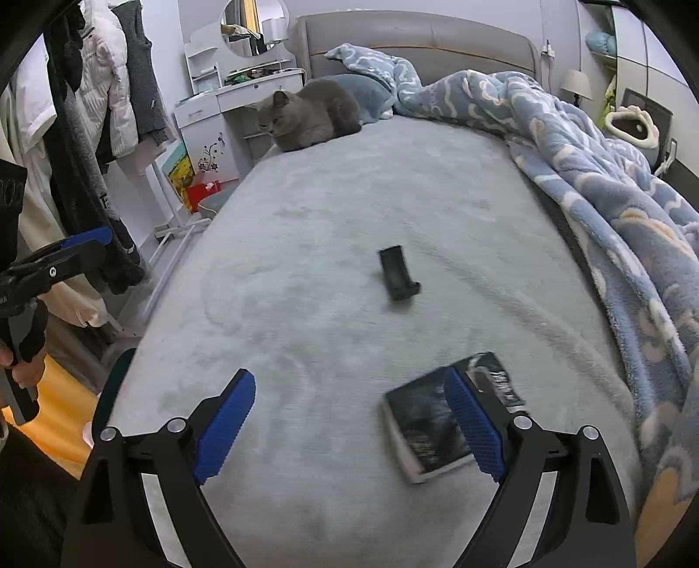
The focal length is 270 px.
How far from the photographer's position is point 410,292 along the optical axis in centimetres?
19.5

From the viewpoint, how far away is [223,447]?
0.236 ft

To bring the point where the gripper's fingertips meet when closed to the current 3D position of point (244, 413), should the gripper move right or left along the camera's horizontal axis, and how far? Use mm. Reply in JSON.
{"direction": "left", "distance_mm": 44}

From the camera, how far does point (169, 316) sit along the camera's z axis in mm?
229

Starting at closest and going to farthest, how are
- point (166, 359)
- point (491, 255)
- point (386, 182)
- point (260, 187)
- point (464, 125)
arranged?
point (166, 359), point (491, 255), point (386, 182), point (260, 187), point (464, 125)

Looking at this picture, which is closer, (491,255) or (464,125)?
(491,255)

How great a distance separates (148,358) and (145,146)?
104.0 cm

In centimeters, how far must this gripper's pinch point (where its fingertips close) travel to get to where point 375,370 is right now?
4.1

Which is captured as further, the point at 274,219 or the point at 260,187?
the point at 260,187

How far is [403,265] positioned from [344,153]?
36.2 centimetres

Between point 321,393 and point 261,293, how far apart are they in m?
0.109

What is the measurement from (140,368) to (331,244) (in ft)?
0.733

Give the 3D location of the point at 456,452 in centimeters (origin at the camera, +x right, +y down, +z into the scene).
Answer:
(5.2, 7.6, 10.6)

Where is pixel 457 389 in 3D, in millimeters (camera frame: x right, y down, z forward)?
(43, 38, 96)

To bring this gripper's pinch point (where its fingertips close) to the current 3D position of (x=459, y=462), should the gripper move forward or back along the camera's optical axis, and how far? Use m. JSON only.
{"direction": "back", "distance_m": 0.025}

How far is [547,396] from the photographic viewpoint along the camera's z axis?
5.20 inches

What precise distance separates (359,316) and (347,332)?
0.017 metres

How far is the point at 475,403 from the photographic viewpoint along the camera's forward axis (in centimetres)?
8.0

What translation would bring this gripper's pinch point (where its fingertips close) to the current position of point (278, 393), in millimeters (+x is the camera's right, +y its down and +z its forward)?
(-46, 27, 29)

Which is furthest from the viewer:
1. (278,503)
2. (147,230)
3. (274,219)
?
(147,230)

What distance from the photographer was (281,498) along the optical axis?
0.366 feet

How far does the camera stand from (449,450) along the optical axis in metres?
0.108

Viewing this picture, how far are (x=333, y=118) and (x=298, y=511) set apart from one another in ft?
2.234

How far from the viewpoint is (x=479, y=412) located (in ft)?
0.247

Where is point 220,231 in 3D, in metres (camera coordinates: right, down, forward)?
(-0.173, -0.085, 0.327)

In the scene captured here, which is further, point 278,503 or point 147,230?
point 147,230

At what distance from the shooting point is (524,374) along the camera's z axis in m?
0.147
